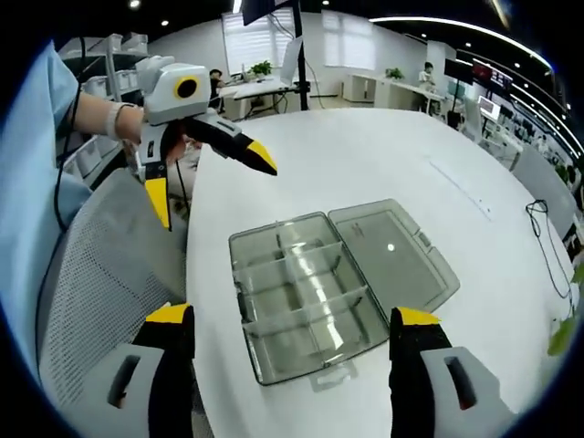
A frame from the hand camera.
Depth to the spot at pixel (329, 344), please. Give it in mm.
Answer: Close to 166 millimetres.
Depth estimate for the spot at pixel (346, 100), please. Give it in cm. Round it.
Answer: 388 centimetres or so.
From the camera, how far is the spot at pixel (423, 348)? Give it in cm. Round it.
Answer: Roughly 7 centimetres.
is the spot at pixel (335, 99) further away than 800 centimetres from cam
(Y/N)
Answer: N.
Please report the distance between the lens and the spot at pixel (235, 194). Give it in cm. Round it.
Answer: Roughly 34 centimetres from the viewpoint.
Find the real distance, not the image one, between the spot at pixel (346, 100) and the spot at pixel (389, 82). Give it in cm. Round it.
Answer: Around 151 centimetres, point to point.
